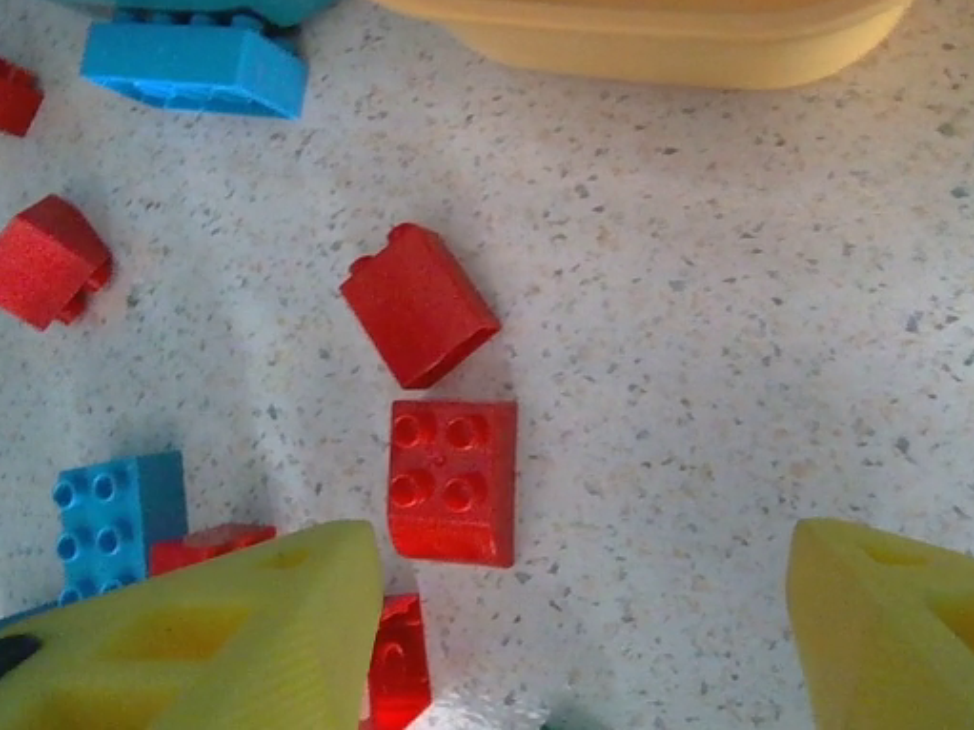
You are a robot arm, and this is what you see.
1. If this photo were flipped upside down, would the square red brick at [456, 479] appear above the sloped red brick at [420, 304]?
[A] no [B] yes
B
2. If you swept your eyes down from the top edge of the picture, which of the sloped red brick at [420, 304] or the square red brick at [456, 479] would you come to first?
[A] the square red brick [B] the sloped red brick
B
